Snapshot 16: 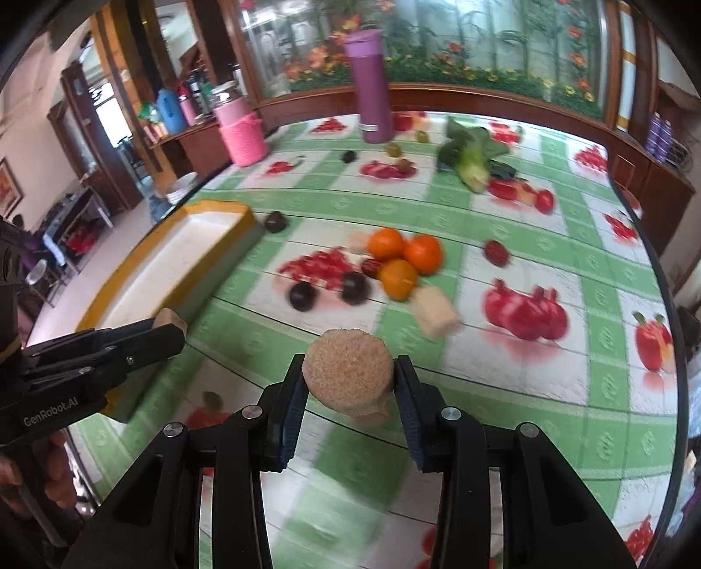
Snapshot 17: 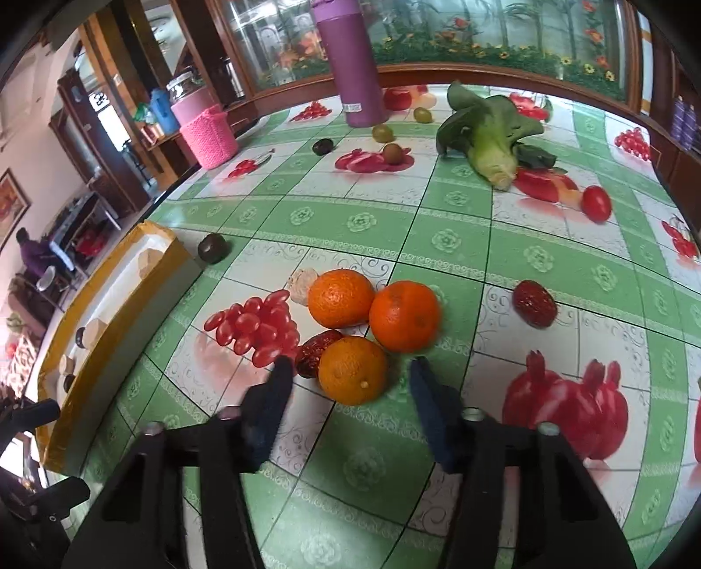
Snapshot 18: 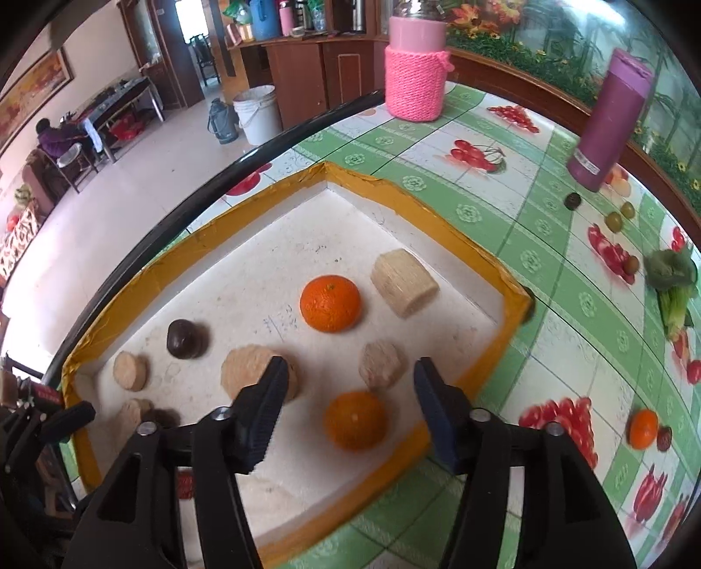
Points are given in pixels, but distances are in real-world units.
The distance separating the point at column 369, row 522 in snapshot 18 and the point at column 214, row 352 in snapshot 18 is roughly 0.145 m.
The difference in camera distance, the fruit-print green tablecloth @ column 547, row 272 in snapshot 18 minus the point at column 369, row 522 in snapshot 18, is 0.068 m.
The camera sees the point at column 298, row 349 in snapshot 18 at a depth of 0.162 m.
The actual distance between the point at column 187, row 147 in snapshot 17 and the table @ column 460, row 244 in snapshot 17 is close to 1.747 m.
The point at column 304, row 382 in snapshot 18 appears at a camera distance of 0.152 m.
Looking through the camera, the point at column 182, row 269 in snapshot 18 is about 0.175 m away.
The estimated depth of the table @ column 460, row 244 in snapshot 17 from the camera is 0.170 m.
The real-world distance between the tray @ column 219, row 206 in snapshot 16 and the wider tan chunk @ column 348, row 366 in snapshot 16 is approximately 0.309 m.
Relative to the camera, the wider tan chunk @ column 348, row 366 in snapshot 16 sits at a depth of 0.103 m.
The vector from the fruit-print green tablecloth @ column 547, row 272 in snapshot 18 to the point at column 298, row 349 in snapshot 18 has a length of 0.204 m.
